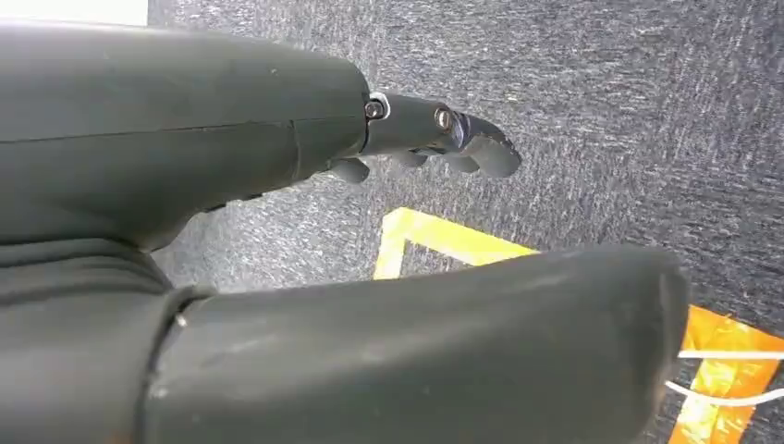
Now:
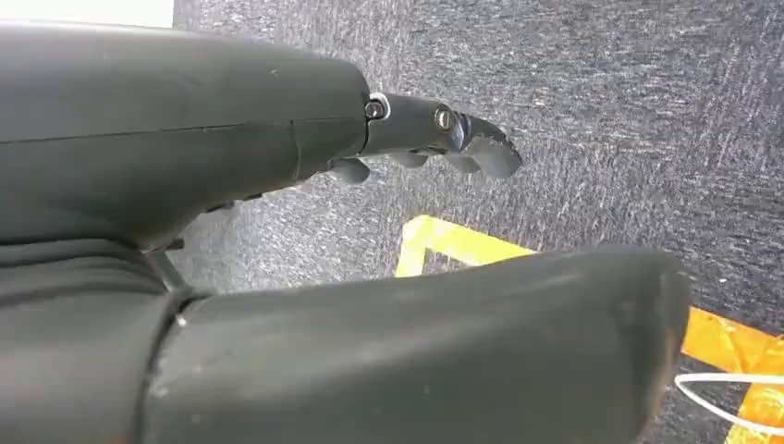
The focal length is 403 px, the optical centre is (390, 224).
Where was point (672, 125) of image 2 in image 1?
[634, 120]
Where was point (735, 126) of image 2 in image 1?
[689, 121]
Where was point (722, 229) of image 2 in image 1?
[678, 218]
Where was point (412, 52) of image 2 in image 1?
[390, 47]
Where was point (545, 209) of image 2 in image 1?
[518, 200]
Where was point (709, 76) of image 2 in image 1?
[666, 74]
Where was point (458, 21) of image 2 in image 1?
[433, 18]
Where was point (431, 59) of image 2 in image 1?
[408, 55]
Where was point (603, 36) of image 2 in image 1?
[570, 34]
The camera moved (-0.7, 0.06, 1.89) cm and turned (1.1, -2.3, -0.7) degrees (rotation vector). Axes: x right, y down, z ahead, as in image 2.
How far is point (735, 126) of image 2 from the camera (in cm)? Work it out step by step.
Match in image 1: (689, 121)
Lens distortion: small
Corrected for the turn = (689, 121) rotated by (-1.1, 2.3, 0.7) degrees = (715, 130)
Shift in x = 715 - 735 = -20 px
Pixels from centre = 715 - 390 = 325 px
Depth = (focal length × move right - pixels from centre × move ahead) / shift = (403 × (-0.7) - 325 × 1.89) / (-20) = (-282.1 - 614.25) / (-20) = -896.35 / (-20) = 44.8 cm
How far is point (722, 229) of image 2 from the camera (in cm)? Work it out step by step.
Match in image 1: (678, 218)
Lens distortion: small
Corrected for the turn = (678, 218) rotated by (-1.1, 2.3, 0.7) degrees = (703, 229)
Shift in x = 703 - 722 = -19 px
Pixels from centre = 703 - 390 = 313 px
Depth = (focal length × move right - pixels from centre × move ahead) / shift = (403 × (-0.7) - 313 × 1.89) / (-19) = (-282.1 - 591.57) / (-19) = -873.67 / (-19) = 46.0 cm
